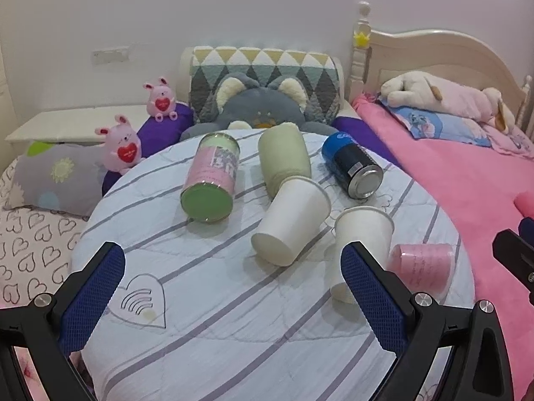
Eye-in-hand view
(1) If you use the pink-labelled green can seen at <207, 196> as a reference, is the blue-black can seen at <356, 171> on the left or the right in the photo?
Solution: right
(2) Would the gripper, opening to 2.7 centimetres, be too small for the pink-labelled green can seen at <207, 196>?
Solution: yes
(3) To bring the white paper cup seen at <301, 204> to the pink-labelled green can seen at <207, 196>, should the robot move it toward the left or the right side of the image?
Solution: left
